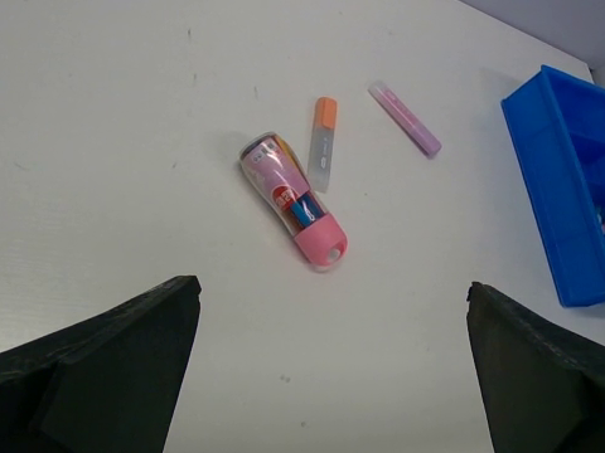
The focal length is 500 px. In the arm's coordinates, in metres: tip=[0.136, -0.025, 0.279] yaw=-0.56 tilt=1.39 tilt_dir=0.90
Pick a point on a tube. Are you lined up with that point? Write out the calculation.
Tube: pixel (294, 199)
Spot straight below the gripper: (144, 405)
Error right in the image ≈ 0.088 m
Error up in the image ≈ 0.182 m
Image right, in the arm's axes = (cos(yaw), sin(yaw)) = (cos(-0.56), sin(-0.56)) = (0.847, -0.531)
Image up, in the arm's axes = (-sin(yaw), cos(yaw)) = (0.531, 0.847)
Move = error right × image right + error up × image up = 0.088 × (0.847, -0.531) + 0.182 × (0.531, 0.847) = (0.171, 0.107) m
Target = tip + move = (0.136, -0.025) + (0.171, 0.107) = (0.307, 0.082) m
Length of the move = √(0.171² + 0.107²) = 0.202 m
Lined up (within 0.02 m)? 0.202 ≥ 0.02, so no
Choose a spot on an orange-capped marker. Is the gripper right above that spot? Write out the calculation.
Orange-capped marker: pixel (322, 144)
Spot straight below the gripper: (144, 405)
Error right in the image ≈ 0.126 m
Error up in the image ≈ 0.276 m
Image right, in the arm's axes = (cos(yaw), sin(yaw)) = (cos(-0.56), sin(-0.56)) = (0.847, -0.531)
Image up, in the arm's axes = (-sin(yaw), cos(yaw)) = (0.531, 0.847)
Move = error right × image right + error up × image up = 0.126 × (0.847, -0.531) + 0.276 × (0.531, 0.847) = (0.253, 0.167) m
Target = tip + move = (0.136, -0.025) + (0.253, 0.167) = (0.389, 0.142) m
Length of the move = √(0.253² + 0.167²) = 0.303 m
Lined up (within 0.02 m)? 0.303 ≥ 0.02, so no
